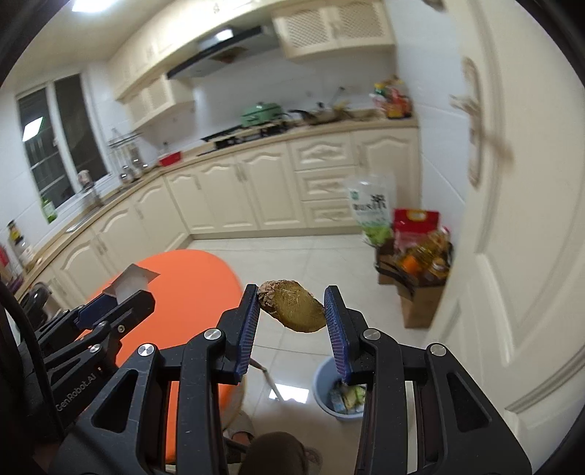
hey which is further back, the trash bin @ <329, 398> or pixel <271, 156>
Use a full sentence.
Of the trash bin @ <329, 398> and pixel <271, 156>, the camera is farther from pixel <271, 156>.
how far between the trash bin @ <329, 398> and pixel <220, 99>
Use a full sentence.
The estimated distance from pixel <220, 99> to the trash bin @ <329, 398> is 233 cm.
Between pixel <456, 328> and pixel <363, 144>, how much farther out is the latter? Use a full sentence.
The offset in depth of pixel <363, 144> relative to pixel <456, 328> is 80 cm.
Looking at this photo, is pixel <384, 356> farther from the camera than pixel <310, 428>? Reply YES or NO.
NO.
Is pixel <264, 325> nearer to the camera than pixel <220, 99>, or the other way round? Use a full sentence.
Between pixel <220, 99> and pixel <264, 325>, the lens is nearest to pixel <264, 325>.
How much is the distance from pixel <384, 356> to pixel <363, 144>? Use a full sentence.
The distance from pixel <384, 356> to pixel <363, 144> is 139 cm.
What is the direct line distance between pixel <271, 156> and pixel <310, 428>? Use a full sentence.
The distance from pixel <271, 156> to pixel <310, 428> is 154 cm.
